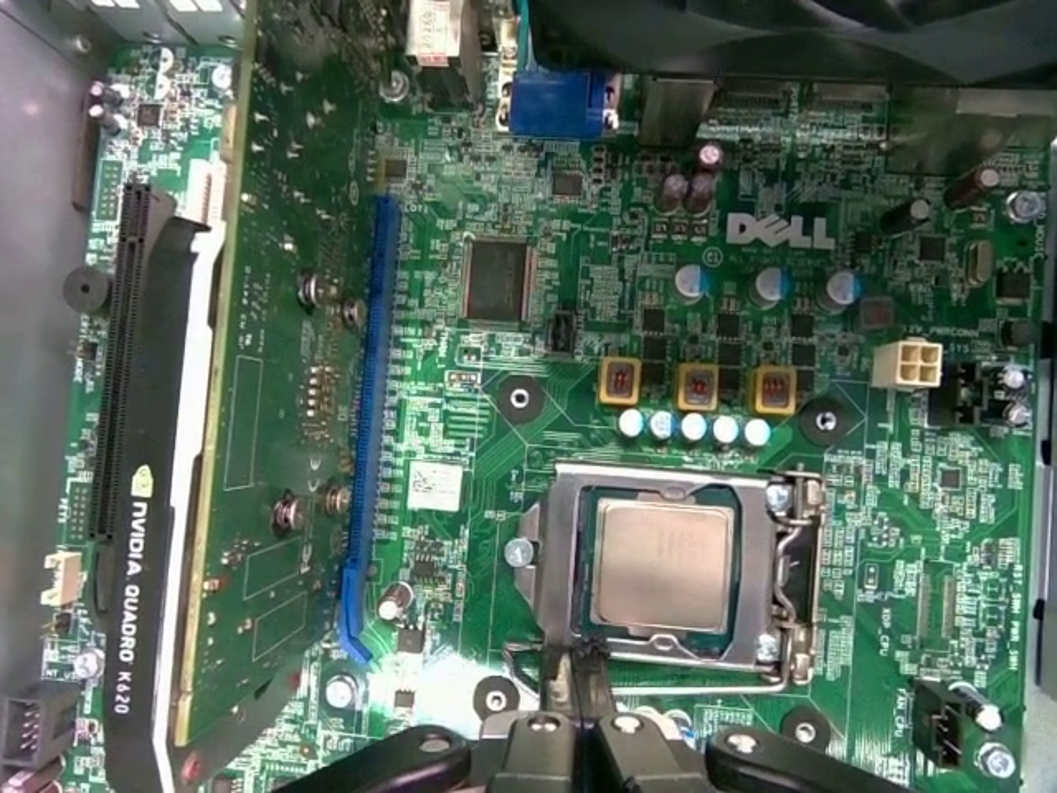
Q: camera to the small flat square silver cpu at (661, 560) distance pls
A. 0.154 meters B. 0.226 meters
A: A
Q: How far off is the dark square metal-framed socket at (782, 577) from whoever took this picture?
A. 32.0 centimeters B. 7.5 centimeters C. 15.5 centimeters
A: C
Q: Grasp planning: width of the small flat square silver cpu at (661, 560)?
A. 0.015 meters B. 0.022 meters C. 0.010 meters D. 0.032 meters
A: D
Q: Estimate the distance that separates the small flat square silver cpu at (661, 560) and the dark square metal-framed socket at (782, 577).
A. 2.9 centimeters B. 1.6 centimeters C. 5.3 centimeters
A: A
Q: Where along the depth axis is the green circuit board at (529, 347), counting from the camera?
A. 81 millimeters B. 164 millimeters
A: B
